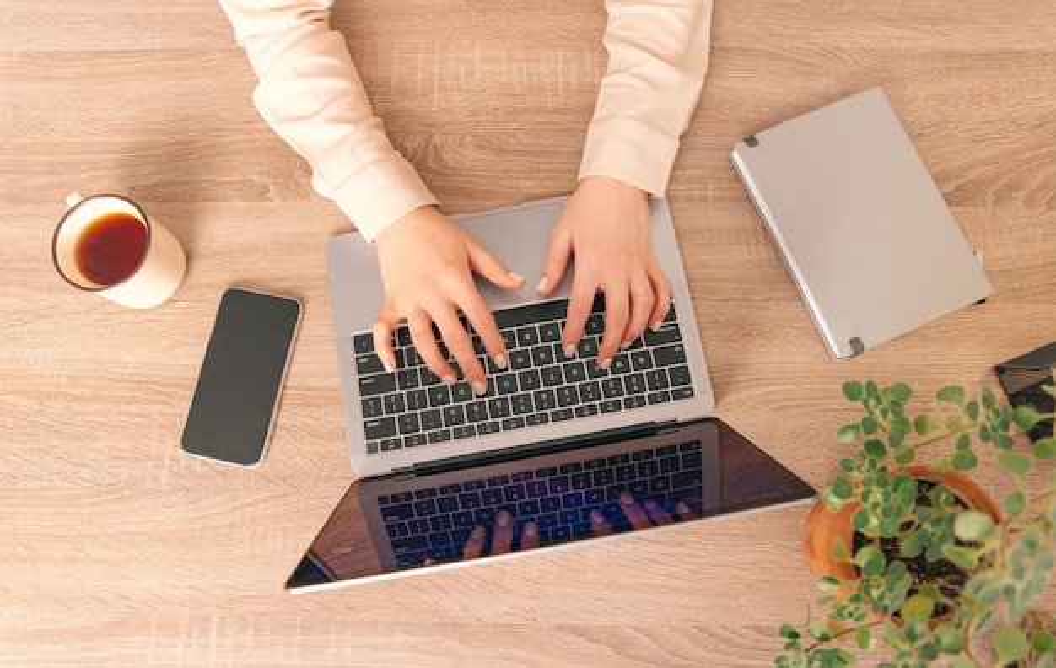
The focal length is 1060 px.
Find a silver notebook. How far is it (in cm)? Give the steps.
Location: (861, 223)
Edge pixels: (793, 118), (925, 321)
Size in pixels = sqrt((925 - 793)^2 + (321 - 118)^2) = 242 px
Actual size: about 18.9 cm
Depth = focal length * actual size / size in pixels = 1060 * 18.9 / 242 = 82.8 cm
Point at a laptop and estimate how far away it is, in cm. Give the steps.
Location: (525, 425)
Edge pixels: (348, 446), (808, 486)
Size in pixels = sqrt((808 - 348)^2 + (486 - 446)^2) = 462 px
Actual size: about 34.9 cm
Depth = focal length * actual size / size in pixels = 1060 * 34.9 / 462 = 80.1 cm
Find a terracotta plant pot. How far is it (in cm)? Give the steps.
Location: (842, 527)
Edge pixels: (805, 549), (977, 484)
Size in pixels = sqrt((977 - 805)^2 + (549 - 484)^2) = 184 px
Actual size: about 13.2 cm
Depth = focal length * actual size / size in pixels = 1060 * 13.2 / 184 = 76.0 cm
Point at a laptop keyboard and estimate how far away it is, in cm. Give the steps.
Location: (518, 385)
Edge pixels: (363, 402), (684, 358)
Size in pixels = sqrt((684 - 363)^2 + (402 - 358)^2) = 324 px
Actual size: about 24.8 cm
Depth = focal length * actual size / size in pixels = 1060 * 24.8 / 324 = 81.1 cm
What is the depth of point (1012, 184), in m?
0.859
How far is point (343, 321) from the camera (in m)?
0.835
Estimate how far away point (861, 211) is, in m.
0.830
